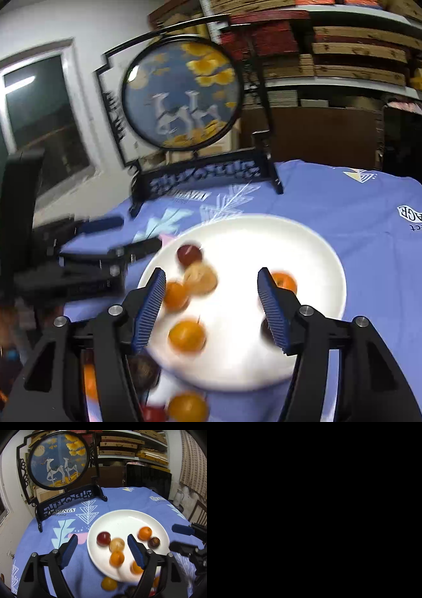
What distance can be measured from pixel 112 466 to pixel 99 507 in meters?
0.857

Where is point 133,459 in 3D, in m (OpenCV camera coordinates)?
(0.476, -0.846, 0.918)

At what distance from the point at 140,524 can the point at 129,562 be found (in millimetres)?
152

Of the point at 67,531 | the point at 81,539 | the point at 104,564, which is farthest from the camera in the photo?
the point at 67,531

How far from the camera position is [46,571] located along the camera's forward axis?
14.3 cm

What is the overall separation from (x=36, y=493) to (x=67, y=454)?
1.148 m

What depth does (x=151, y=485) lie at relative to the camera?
1.031 m

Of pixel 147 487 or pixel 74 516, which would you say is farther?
pixel 147 487

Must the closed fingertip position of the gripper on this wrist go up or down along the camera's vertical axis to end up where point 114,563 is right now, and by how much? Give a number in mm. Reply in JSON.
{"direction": "down", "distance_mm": 74}

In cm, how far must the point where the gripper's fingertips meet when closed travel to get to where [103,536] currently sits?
7.2

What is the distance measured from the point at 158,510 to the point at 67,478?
0.476m

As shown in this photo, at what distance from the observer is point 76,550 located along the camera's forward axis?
0.214 m

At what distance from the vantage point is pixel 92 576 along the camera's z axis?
6.01 inches

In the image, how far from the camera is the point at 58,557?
0.065 meters

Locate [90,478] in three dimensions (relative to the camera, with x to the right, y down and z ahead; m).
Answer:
(-0.172, -0.512, 1.029)

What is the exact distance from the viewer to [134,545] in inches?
3.45

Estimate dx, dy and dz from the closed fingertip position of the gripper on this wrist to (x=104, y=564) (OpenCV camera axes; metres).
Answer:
(0.005, 0.082, 0.034)

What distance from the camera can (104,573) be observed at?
0.131 metres

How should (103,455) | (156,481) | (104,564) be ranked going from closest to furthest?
(104,564) < (103,455) < (156,481)

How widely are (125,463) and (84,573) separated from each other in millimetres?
1342

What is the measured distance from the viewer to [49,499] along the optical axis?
0.313 m

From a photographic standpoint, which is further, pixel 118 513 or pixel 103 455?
pixel 103 455

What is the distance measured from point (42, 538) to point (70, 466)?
1.114 feet

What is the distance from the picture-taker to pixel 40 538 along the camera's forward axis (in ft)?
0.788

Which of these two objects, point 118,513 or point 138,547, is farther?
point 118,513

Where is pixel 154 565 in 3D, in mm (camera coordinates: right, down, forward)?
(48, 46, 50)

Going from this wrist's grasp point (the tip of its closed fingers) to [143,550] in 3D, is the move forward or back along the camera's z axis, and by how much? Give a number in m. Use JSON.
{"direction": "back", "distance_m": 0.056}
